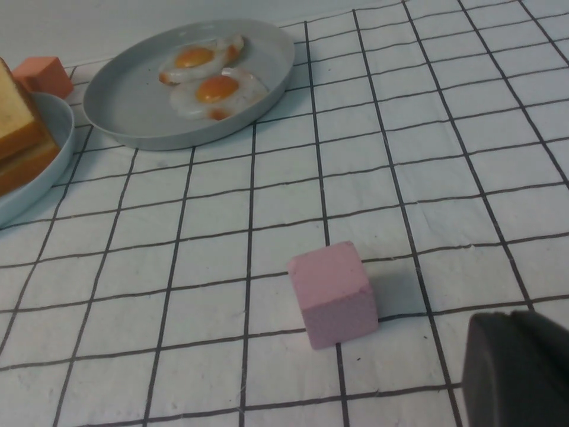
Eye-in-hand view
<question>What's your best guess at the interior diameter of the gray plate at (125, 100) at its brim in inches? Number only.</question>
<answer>7</answer>
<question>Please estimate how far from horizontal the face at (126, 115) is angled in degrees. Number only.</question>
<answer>3</answer>
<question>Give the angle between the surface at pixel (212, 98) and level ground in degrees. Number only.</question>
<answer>12</answer>
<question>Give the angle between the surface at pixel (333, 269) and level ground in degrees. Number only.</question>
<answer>2</answer>
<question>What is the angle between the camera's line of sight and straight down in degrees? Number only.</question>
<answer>47</answer>
